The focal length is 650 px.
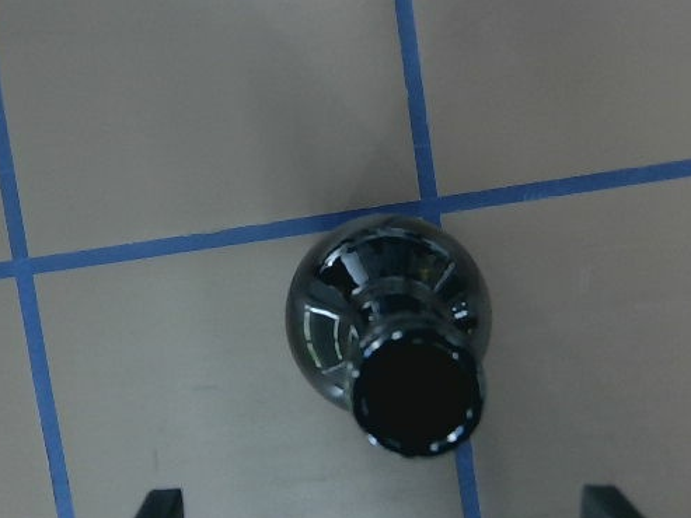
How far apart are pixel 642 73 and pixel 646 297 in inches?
5.03

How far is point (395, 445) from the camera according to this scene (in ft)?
0.415

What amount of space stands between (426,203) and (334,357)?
0.603ft

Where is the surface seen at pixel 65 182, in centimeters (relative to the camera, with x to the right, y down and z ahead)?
(-16.2, -4.4, 37.2)

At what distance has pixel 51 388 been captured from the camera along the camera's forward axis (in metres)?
0.379

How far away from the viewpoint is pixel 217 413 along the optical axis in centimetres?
38.1

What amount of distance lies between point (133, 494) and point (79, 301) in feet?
0.394

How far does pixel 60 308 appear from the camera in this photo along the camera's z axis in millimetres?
376

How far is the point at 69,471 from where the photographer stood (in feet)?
1.253

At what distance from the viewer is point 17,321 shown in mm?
377

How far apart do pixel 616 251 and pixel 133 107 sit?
0.949 feet

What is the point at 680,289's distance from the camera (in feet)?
1.242

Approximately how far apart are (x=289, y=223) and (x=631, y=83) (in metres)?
0.210

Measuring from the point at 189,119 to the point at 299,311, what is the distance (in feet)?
0.643

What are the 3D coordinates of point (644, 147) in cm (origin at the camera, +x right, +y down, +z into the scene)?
(17.0, -6.3, 37.4)

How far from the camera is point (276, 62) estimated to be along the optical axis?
0.369m

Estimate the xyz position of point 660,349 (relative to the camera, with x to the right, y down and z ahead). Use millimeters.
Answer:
(183, 53, 380)

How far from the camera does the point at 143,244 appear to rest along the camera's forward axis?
0.374m
